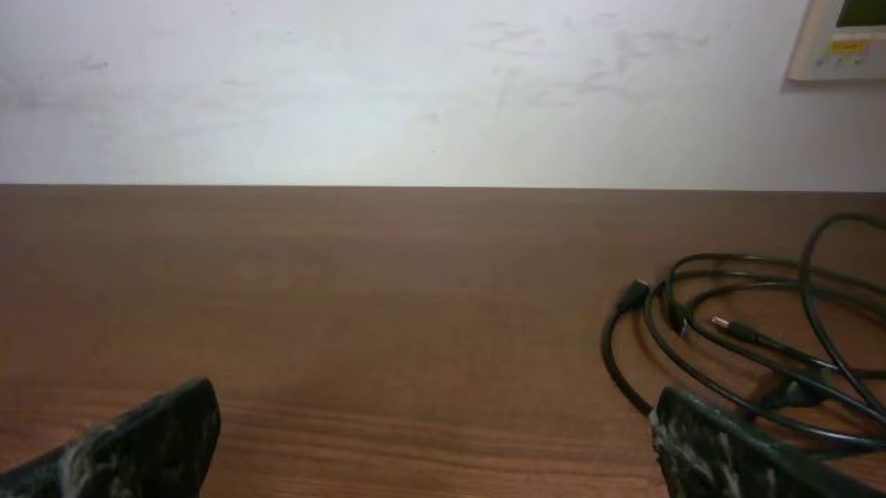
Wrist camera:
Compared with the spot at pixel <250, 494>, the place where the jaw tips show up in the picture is higher.
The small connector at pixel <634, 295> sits 343mm from the gripper's fingertips.
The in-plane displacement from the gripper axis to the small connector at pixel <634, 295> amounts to 169mm to the right and 130mm down.
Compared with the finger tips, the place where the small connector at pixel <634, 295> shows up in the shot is higher.
